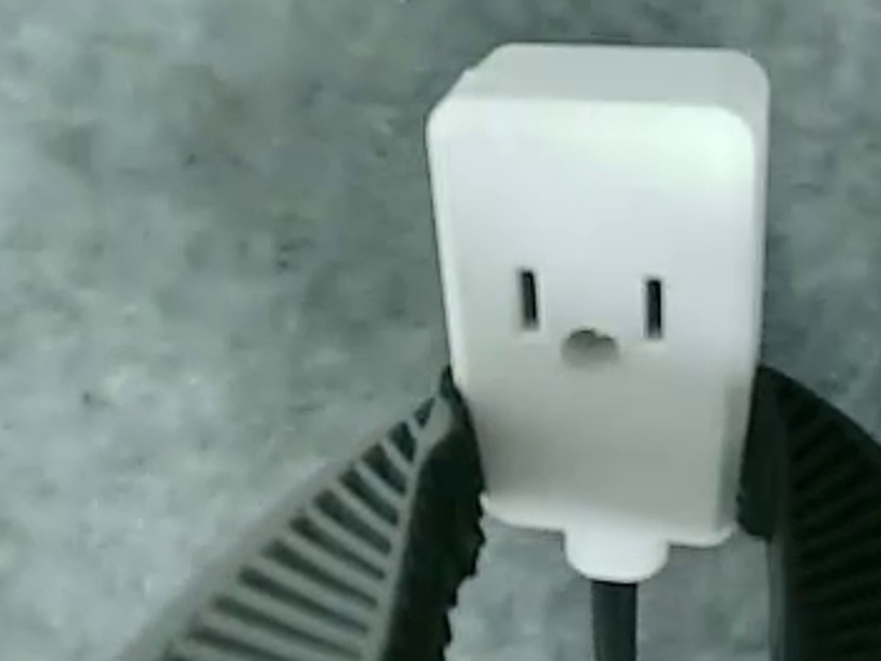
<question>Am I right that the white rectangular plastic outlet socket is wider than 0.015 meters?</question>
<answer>yes</answer>
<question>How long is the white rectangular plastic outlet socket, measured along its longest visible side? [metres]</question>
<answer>about 0.053 meters</answer>
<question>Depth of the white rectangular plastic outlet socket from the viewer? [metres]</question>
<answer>about 0.097 meters</answer>
